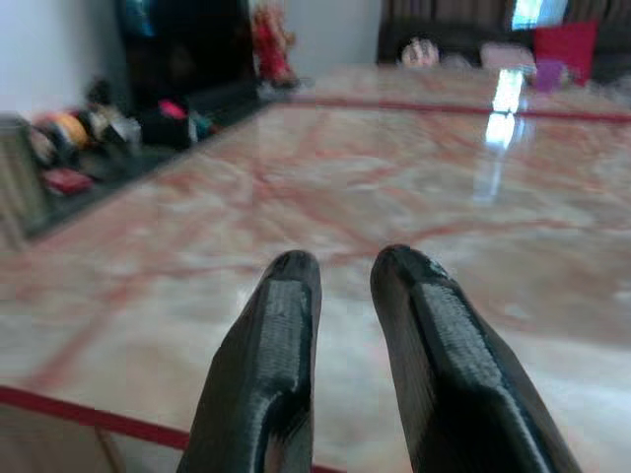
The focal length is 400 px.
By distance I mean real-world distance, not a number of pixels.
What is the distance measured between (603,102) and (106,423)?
121.8 cm

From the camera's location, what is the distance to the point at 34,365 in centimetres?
26.4

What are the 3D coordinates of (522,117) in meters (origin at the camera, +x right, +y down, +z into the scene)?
(0.447, -0.263, 0.881)

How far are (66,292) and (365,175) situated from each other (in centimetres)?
38.1

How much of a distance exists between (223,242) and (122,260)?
0.306 ft

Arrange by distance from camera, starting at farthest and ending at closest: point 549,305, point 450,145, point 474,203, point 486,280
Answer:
point 450,145 → point 474,203 → point 486,280 → point 549,305

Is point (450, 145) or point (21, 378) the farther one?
point (450, 145)

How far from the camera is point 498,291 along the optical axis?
0.327 metres

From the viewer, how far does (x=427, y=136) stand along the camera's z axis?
0.745 meters

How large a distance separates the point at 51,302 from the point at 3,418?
9.7cm

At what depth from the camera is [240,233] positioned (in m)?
0.419

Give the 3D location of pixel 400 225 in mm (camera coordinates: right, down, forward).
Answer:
(87, -12, 428)

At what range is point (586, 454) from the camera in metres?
0.205

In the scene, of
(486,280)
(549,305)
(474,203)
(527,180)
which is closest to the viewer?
(549,305)

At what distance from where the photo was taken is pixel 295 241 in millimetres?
400

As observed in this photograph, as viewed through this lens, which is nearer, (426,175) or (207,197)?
(207,197)

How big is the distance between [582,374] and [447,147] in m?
0.497

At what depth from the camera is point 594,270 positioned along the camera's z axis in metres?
0.352

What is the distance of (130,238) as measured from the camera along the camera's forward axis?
410mm

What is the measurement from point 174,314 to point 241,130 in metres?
0.571

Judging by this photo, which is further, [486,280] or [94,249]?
[94,249]

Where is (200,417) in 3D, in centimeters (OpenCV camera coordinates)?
(-1.8, 2.7, 6.0)

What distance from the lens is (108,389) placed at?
0.246 meters
